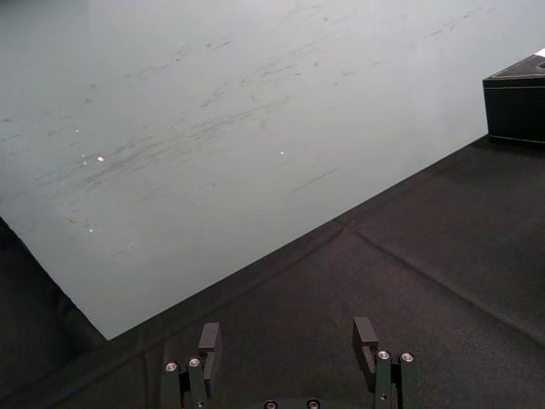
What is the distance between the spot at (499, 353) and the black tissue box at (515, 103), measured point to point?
Around 39.5 centimetres, point to point.

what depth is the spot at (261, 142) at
Looks like 68.2 centimetres.

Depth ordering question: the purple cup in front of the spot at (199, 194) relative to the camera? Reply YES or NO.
I can't spot any purple cup.

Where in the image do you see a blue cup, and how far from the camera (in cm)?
I'd need a view that shows the blue cup, and this one doesn't.

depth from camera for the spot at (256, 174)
Roughly 69.9 centimetres.

